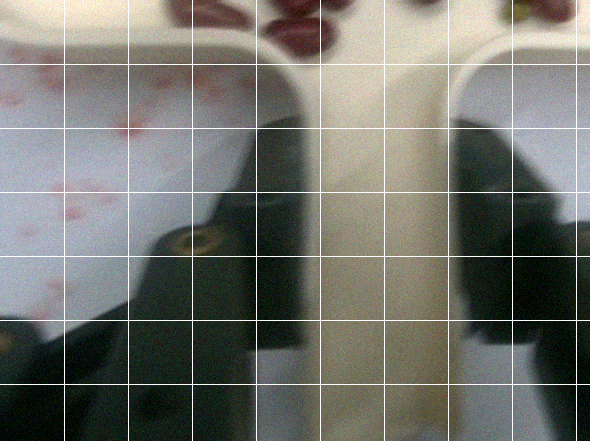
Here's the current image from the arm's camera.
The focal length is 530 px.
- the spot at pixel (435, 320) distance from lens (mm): 93
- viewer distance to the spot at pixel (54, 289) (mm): 114
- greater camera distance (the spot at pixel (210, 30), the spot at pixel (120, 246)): spot at pixel (120, 246)
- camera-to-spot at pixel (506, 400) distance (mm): 107
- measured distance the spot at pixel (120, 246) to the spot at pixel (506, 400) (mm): 86
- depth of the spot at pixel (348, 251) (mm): 97
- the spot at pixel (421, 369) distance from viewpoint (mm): 96
